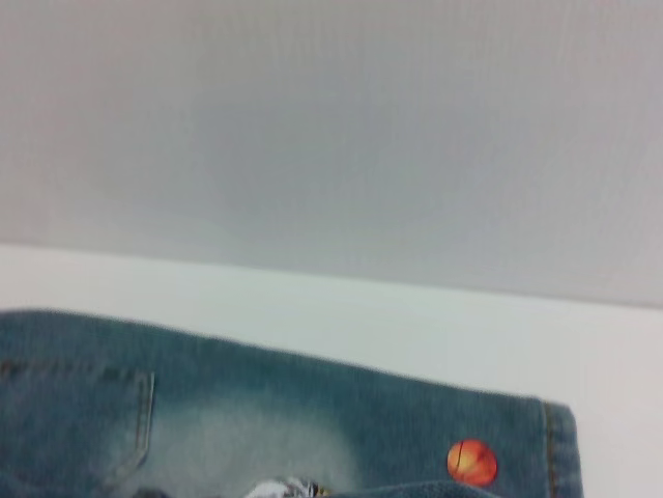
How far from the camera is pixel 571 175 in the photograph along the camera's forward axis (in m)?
0.393

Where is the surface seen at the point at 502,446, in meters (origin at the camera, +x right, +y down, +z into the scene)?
(0.094, 0.112, 0.360)

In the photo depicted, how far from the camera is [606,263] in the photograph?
0.430 metres

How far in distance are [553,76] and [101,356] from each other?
0.338 m

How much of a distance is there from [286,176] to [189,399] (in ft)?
0.536

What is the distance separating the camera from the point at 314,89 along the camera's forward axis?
0.393m

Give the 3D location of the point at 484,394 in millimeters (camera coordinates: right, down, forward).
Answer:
(90, 90, 391)

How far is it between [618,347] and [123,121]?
0.373 m

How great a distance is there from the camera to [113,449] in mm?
379

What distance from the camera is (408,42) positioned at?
0.360m

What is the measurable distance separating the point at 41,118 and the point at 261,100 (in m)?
0.174

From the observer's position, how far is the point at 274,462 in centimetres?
36.6

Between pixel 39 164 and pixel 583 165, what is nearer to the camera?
pixel 583 165

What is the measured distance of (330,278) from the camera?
50.2 cm

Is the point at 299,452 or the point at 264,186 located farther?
the point at 264,186

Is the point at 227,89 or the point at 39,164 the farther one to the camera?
the point at 39,164

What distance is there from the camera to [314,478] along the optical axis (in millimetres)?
357
